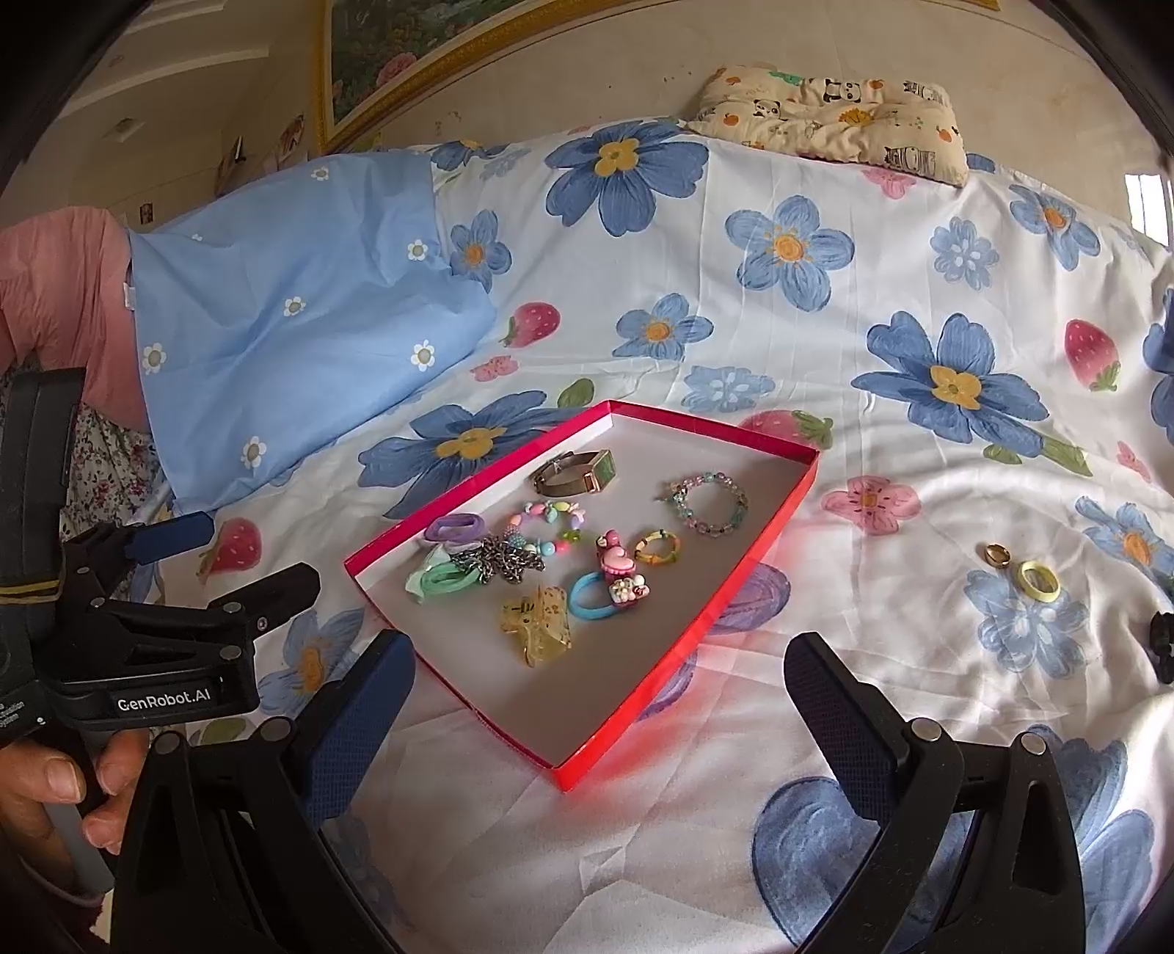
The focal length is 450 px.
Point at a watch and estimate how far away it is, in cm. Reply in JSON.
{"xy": [572, 475], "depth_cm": 37.5}
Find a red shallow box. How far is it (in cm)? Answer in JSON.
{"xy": [564, 710], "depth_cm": 19.8}
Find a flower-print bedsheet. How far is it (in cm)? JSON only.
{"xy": [882, 326], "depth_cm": 49.2}
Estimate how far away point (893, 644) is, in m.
0.198
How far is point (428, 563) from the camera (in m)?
0.280
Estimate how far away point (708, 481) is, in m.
0.343
